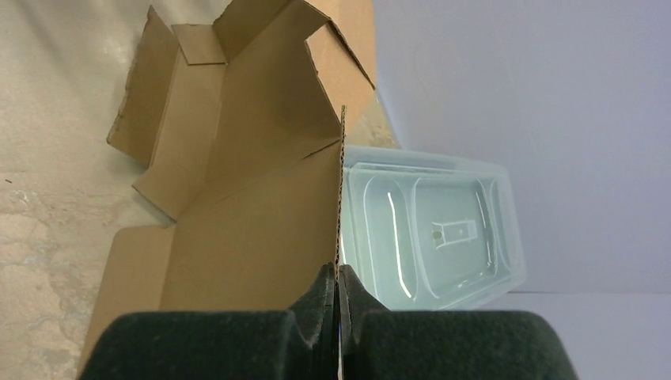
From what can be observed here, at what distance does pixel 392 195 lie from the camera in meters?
0.331

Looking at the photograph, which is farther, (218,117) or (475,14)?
(475,14)

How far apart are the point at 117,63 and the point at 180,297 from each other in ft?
0.884

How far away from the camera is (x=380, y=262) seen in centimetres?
29.9

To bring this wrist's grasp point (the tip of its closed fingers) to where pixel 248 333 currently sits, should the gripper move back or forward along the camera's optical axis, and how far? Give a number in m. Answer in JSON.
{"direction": "back", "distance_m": 0.115}

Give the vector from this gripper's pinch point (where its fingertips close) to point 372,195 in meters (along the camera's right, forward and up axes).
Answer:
(0.029, 0.161, 0.026)

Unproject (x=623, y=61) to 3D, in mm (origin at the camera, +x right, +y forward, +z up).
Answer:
(402, 484, 190)

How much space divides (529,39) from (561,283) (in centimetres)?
44.5

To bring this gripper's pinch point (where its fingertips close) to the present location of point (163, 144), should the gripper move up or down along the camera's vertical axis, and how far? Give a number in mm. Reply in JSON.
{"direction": "up", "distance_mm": 85}

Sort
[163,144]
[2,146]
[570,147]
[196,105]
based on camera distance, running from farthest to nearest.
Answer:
[570,147] > [196,105] > [163,144] > [2,146]

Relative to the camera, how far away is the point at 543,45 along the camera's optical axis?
21.01 inches

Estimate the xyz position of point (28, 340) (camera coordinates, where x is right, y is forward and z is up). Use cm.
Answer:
(-27.5, 29.7, -12.8)

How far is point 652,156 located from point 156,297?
2.257 feet

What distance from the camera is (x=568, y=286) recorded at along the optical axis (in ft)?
2.102

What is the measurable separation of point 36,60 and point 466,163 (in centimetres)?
49.6

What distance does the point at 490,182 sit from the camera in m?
0.498

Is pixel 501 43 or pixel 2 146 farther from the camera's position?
pixel 501 43

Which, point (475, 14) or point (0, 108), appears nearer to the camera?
point (0, 108)

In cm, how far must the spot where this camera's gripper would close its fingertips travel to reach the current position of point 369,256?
14.7

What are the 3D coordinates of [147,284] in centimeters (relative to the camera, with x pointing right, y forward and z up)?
(-20.2, 35.4, -9.3)

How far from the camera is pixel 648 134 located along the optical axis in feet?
1.627

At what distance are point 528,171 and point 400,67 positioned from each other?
315mm

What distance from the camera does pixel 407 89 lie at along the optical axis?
27.59 inches

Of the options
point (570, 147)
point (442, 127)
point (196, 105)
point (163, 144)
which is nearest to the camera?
point (163, 144)

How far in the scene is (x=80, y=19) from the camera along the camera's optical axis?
364mm

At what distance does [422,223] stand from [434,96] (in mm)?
392

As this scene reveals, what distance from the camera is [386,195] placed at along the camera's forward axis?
323 millimetres
